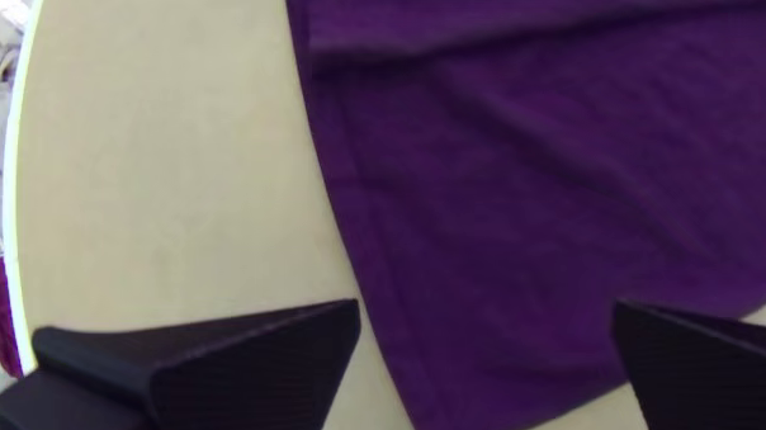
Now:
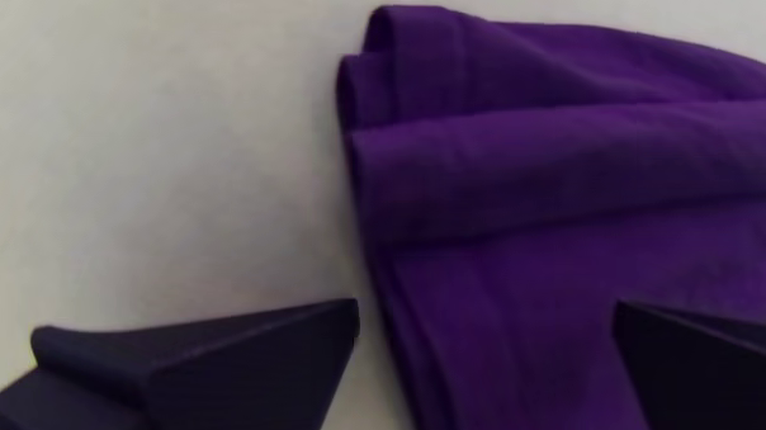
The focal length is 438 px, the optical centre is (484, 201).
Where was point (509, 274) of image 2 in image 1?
[343, 6]
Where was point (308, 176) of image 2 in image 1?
out of view
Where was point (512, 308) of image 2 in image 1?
[343, 18]
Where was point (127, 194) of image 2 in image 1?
[192, 10]
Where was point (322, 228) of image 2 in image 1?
[270, 9]
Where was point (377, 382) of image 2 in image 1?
[285, 68]
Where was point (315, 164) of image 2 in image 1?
out of view
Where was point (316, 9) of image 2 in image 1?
out of view
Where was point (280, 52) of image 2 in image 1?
out of view
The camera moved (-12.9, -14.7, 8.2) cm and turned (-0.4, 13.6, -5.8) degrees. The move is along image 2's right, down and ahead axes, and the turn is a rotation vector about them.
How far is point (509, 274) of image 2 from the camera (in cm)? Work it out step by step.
Same point in image 1: (343, 6)
Lens distortion: too large to triangulate
Depth ~ 12.3 cm
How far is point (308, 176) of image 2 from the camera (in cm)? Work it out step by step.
Same point in image 1: out of view, so can't triangulate
Depth ~ 11.5 cm
